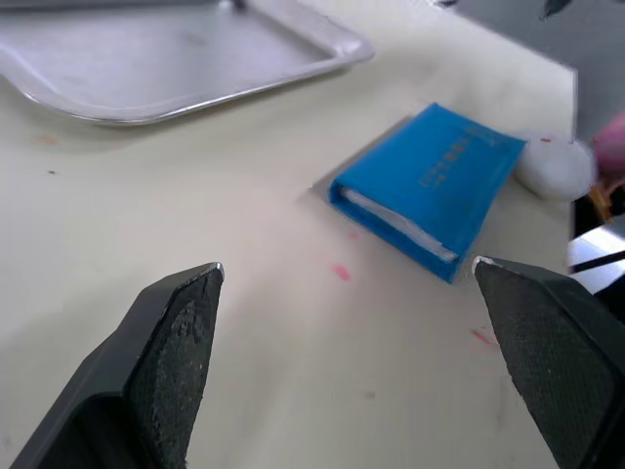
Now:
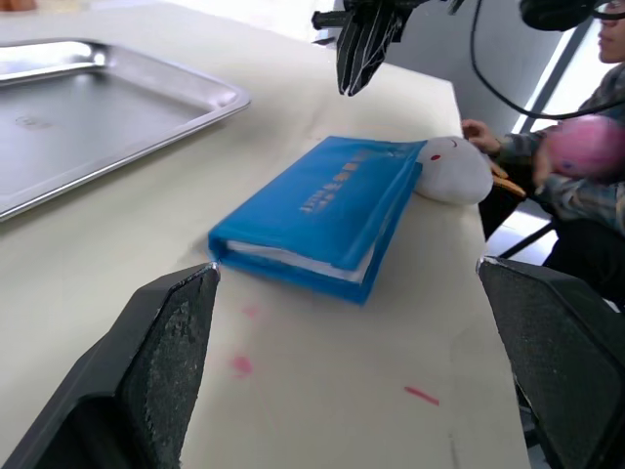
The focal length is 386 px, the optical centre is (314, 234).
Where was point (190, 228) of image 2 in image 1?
[308, 158]
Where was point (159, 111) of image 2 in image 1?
[288, 48]
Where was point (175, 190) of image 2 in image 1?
[297, 122]
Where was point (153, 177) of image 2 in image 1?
[281, 107]
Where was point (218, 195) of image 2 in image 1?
[332, 136]
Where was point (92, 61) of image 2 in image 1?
out of view
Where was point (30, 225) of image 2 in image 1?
[186, 126]
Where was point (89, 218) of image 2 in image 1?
[229, 131]
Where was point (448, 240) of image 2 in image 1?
[531, 226]
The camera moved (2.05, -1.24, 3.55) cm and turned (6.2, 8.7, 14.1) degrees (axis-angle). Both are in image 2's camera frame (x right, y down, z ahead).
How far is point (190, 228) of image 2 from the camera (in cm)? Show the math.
Match in image 1: (308, 158)
Lens distortion: small
Without the rotation = (308, 158) rotated by (-6.2, -8.7, -14.1) degrees = (236, 210)
Parallax in x = 236 - 190 = 46 px
Pixels from centre = 236 - 314 = -78 px
Depth = (focal length * move right - pixels from centre * move ahead) / parallax = (386 * 2.05 - (-78) * 3.55) / 46 = (791.3 - (-276.9)) / 46 = 1068.2 / 46 = 23.2 cm
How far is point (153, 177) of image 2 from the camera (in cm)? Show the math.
Match in image 1: (281, 107)
Lens distortion: small
Without the rotation = (281, 107) rotated by (-6.2, -8.7, -14.1) degrees = (198, 167)
Parallax in x = 198 - 153 = 45 px
Pixels from centre = 198 - 314 = -116 px
Depth = (focal length * move right - pixels from centre * move ahead) / parallax = (386 * 2.05 - (-116) * 3.55) / 45 = (791.3 - (-411.8)) / 45 = 1203.1 / 45 = 26.7 cm
